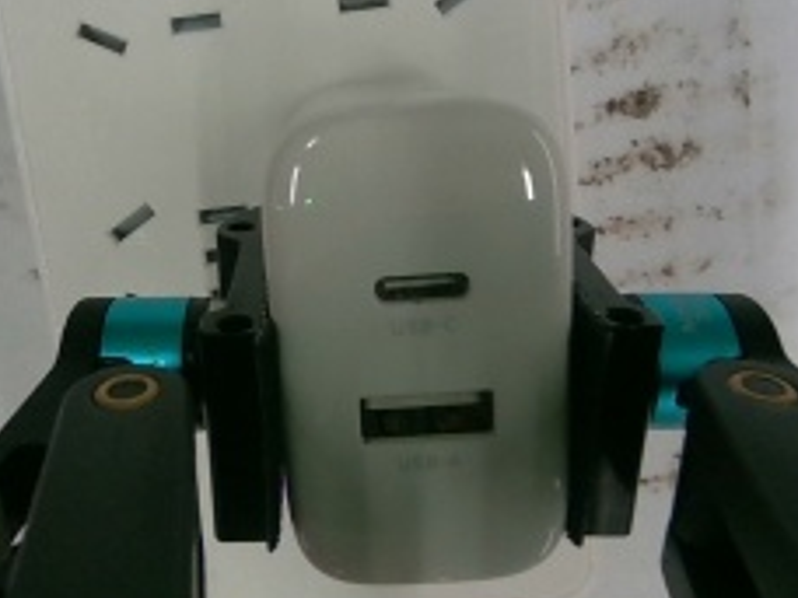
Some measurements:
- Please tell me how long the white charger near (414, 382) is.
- 5.1 centimetres.
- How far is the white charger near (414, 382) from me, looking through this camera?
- 7.8 centimetres.
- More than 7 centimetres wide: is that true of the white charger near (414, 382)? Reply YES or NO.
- NO.
